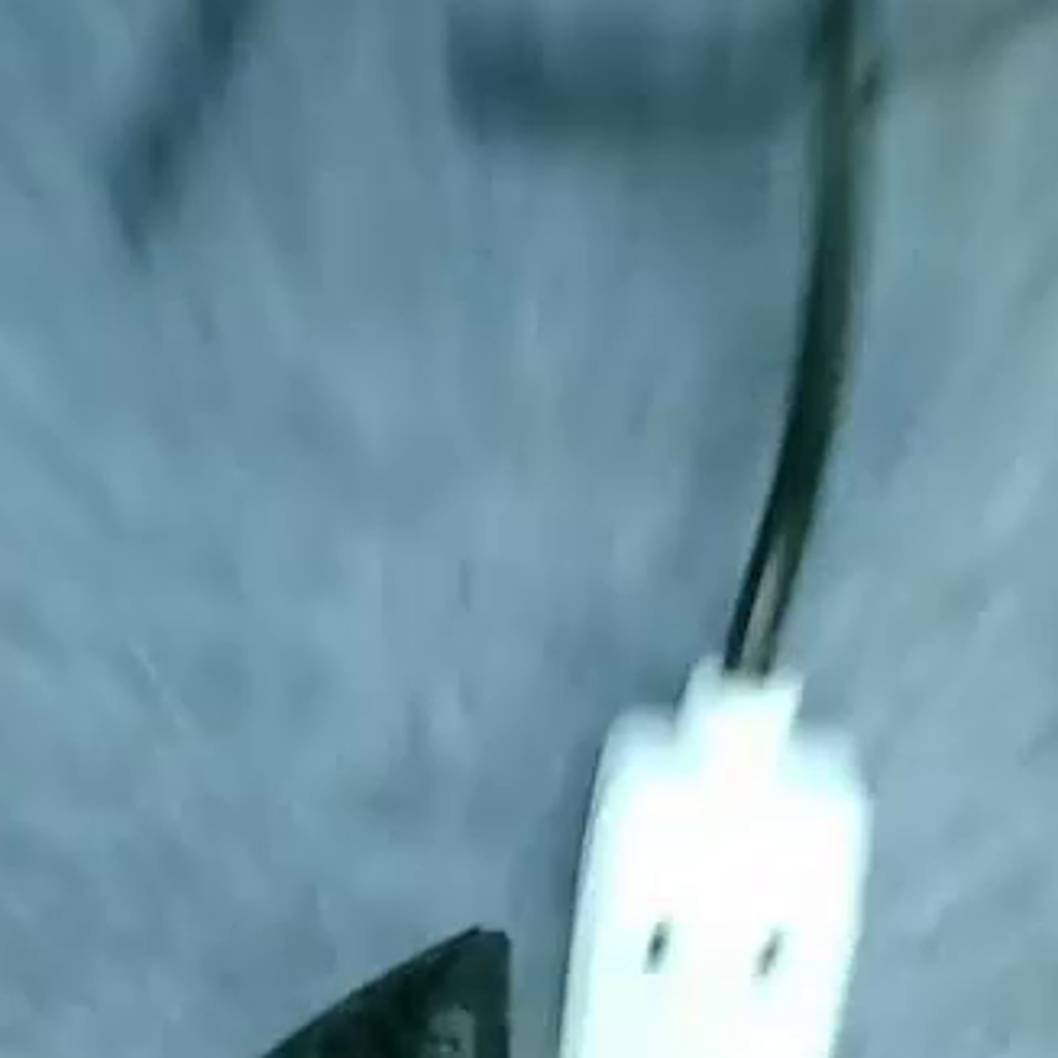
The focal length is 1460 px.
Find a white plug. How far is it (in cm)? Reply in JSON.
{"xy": [729, 826], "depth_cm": 15.6}
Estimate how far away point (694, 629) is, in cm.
16.9
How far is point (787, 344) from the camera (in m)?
0.16
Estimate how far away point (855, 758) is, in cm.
17.5
